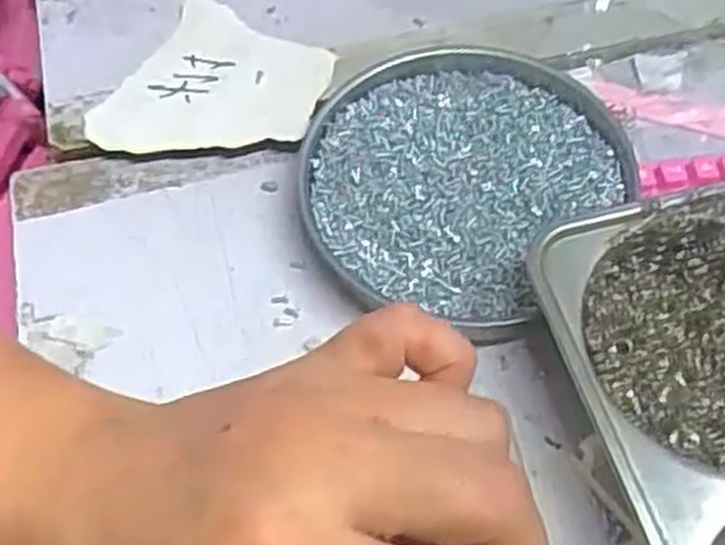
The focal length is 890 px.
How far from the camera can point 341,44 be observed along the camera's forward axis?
42.4 cm

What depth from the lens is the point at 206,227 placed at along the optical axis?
0.381m

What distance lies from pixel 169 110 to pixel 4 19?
0.531 meters

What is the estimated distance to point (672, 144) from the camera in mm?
397

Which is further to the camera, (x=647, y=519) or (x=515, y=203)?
(x=515, y=203)

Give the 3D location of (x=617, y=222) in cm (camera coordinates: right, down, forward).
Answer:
(9.6, -1.9, 33.0)

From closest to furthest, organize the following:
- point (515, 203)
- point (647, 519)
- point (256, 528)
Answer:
point (256, 528) → point (647, 519) → point (515, 203)

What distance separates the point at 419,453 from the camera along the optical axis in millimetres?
199

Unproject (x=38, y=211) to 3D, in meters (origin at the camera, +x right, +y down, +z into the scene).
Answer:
(-0.138, -0.026, 0.385)

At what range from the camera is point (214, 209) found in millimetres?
386

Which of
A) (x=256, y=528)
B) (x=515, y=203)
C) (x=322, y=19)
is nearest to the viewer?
(x=256, y=528)

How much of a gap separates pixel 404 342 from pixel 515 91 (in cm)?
20.2

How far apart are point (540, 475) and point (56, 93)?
0.885 feet

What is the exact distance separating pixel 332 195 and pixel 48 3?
184 mm

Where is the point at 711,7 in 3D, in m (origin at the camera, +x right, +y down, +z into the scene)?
(0.173, -0.132, 0.435)

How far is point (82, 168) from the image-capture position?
0.396 meters

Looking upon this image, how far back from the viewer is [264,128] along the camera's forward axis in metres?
0.390

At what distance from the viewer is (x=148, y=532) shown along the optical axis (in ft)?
0.649

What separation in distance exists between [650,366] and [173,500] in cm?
17.7

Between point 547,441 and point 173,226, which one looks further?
point 173,226

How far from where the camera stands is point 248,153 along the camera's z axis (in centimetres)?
39.6

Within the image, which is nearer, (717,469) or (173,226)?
(717,469)

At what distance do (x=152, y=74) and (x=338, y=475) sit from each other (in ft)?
0.901
